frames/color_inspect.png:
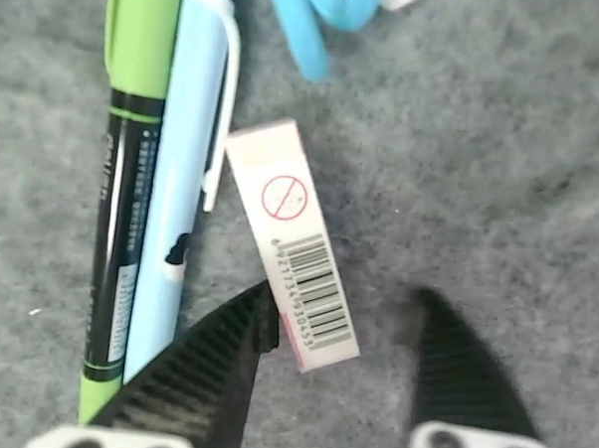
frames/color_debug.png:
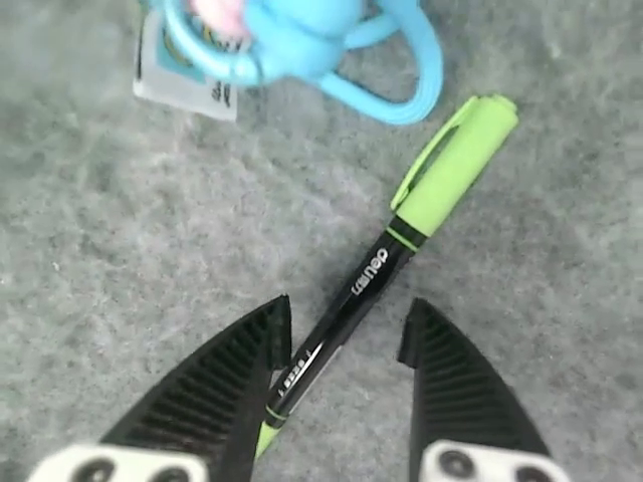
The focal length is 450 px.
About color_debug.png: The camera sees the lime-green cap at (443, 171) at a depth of 12.1 cm.
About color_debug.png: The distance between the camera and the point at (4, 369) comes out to 14.2 cm.
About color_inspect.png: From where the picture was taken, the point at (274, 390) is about 13.0 cm away.
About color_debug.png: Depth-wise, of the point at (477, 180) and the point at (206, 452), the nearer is the point at (206, 452).
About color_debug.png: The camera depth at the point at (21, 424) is 14.7 cm.
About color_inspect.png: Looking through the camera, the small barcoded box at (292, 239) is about 10.8 cm away.
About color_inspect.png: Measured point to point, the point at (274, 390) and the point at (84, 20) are 10.6 cm apart.
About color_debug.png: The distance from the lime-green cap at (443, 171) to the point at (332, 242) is 3.8 cm.
